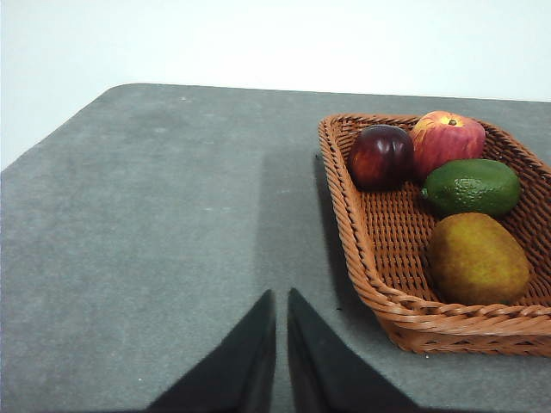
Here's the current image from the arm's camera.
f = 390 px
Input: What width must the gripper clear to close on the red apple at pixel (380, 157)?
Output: approximately 6.1 centimetres
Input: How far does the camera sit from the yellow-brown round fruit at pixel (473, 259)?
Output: approximately 24.9 centimetres
